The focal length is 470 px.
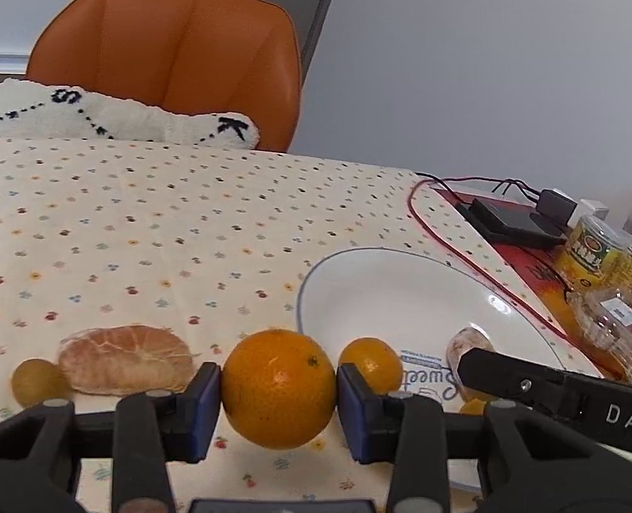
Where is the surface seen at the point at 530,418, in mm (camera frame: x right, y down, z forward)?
(47, 35, 90)

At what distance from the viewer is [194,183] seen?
0.43 meters

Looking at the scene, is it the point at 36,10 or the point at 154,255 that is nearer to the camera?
the point at 154,255

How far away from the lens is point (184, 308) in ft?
0.95

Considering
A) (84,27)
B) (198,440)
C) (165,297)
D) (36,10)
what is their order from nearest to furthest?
(198,440) → (165,297) → (84,27) → (36,10)

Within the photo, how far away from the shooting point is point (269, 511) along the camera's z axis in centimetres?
5.9

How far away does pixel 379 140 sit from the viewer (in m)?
1.45

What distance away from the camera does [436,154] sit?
124.6 centimetres

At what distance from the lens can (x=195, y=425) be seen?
102 mm

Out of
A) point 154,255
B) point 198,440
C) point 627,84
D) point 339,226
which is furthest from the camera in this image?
point 627,84

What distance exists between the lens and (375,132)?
1.46 meters

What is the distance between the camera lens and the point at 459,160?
46.65 inches

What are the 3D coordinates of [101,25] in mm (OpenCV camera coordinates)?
(-359, -399, 671)

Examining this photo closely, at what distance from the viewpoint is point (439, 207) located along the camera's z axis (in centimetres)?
58.0

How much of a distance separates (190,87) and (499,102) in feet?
2.44

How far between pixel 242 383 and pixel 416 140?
4.163ft

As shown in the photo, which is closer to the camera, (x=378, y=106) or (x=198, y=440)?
(x=198, y=440)

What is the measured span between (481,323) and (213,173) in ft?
0.95

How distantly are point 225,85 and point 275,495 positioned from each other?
0.69 m

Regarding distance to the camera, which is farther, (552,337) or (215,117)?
(215,117)

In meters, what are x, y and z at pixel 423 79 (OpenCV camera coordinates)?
(0.318, -0.512, 1.274)

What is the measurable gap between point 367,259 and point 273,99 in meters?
0.46

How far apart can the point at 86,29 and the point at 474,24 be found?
0.96m
